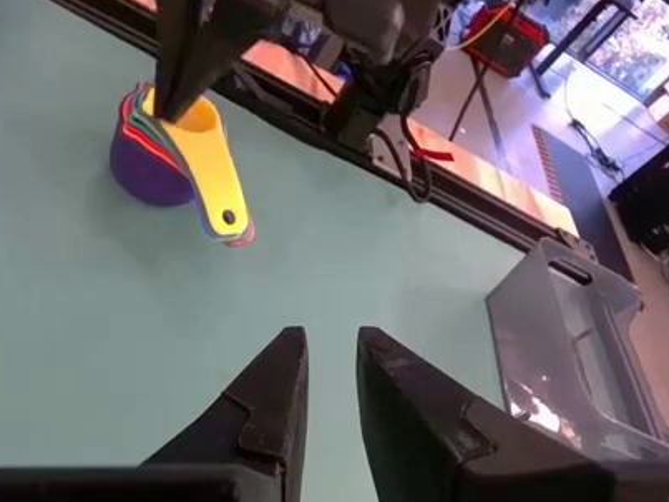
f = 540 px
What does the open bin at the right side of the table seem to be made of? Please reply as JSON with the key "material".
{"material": "plastic"}
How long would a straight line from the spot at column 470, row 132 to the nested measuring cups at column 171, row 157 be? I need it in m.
2.665 m
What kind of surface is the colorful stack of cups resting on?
A pale green-gray tabletop
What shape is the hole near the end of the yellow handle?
Round
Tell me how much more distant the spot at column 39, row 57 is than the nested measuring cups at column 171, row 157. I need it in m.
0.074 m
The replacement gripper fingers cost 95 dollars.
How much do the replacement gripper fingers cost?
The replacement gripper fingers cost 95 dollars.
